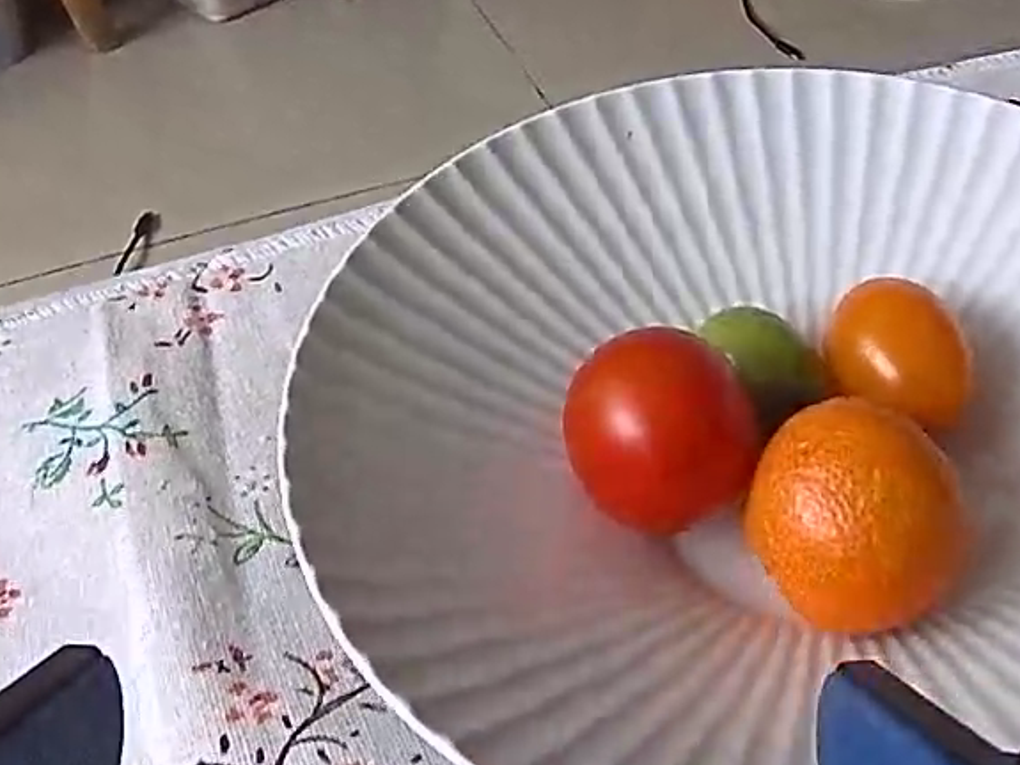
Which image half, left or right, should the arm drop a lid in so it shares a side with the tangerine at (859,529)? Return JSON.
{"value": "right"}

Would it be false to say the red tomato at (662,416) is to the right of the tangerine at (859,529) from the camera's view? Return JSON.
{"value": "yes"}

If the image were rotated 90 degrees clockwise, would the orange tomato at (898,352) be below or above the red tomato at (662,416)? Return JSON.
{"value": "below"}

